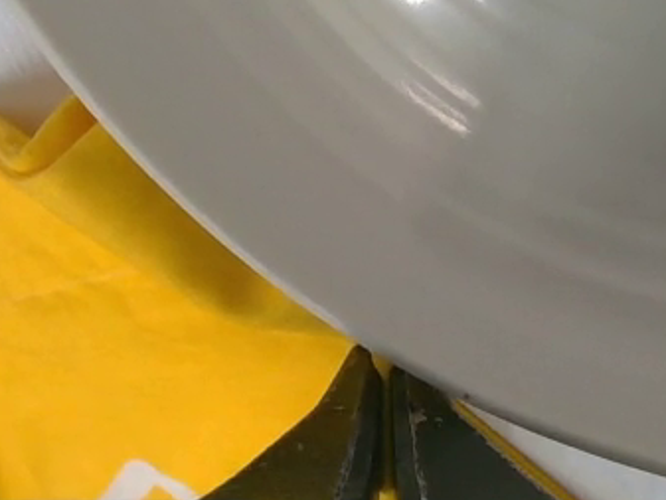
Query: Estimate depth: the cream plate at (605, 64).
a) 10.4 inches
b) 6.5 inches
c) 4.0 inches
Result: c) 4.0 inches
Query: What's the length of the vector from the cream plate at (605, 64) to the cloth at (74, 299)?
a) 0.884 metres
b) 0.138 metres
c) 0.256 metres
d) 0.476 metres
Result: b) 0.138 metres
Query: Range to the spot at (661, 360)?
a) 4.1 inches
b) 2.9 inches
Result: a) 4.1 inches
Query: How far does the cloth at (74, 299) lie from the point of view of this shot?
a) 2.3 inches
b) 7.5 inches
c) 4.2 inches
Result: b) 7.5 inches
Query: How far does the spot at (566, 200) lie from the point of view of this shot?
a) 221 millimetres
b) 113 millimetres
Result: b) 113 millimetres
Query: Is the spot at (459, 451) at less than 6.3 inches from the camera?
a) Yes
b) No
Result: a) Yes
